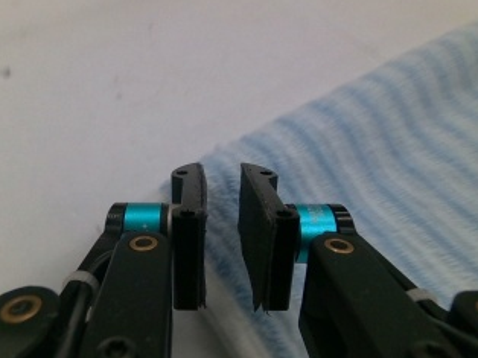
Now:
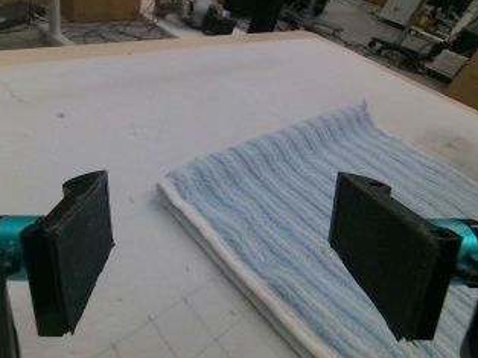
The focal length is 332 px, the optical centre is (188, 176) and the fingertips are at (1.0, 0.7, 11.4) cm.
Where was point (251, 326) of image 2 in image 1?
out of view
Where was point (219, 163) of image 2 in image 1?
[262, 152]
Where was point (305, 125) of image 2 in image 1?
[418, 63]
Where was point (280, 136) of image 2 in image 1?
[373, 86]
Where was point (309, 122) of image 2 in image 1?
[426, 56]
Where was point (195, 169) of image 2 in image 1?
[215, 169]
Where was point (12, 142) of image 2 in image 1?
out of view
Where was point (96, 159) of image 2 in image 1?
[52, 150]
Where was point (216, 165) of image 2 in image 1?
[256, 156]
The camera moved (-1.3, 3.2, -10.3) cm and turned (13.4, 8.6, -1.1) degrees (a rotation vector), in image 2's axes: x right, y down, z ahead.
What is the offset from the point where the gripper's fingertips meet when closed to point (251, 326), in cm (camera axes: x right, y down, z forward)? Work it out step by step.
Same point in image 1: out of view, so can't triangulate
Estimated depth ≈ 16.0 cm
Right of the camera = (x - centre x) * depth / focal length = (251 - 188) * 16.0 / 332 = 3.0 cm
Down from the camera = (y - centre y) * depth / focal length = (326 - 176) * 16.0 / 332 = 7.2 cm
Offset = (right, down, depth) - fingertips = (3.0, 7.2, 16.0) - (1.0, 0.7, 11.4) = (2.0, 6.5, 4.6) cm
If I closed now, would that point be between the fingertips? no
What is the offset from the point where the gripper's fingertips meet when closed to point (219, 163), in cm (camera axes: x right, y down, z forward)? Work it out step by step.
Same point in image 1: (262, 152)
Lens distortion: small
With the camera's turn undone = (262, 152) rotated by (-13.4, -8.6, 1.1) degrees = (211, 231)
Parallax in y = 231 - 163 = 68 px
Pixels from centre = 231 - 176 = 55 px
Depth = (focal length * move down - pixels from centre * move ahead) / parallax = (332 * 3.2 - 55 * (-10.3)) / 68 = (1062.4 - (-566.5)) / 68 = 1628.9 / 68 = 24.0 cm
Right of the camera = (x - centre x) * depth / focal length = (219 - 188) * 24.0 / 332 = 2.2 cm
Down from the camera = (y - centre y) * depth / focal length = (163 - 176) * 24.0 / 332 = -0.9 cm
Offset = (right, down, depth) - fingertips = (2.2, -0.9, 24.0) - (1.0, 0.7, 11.4) = (1.2, -1.6, 12.6) cm
If I closed now, would that point be between the fingertips? no
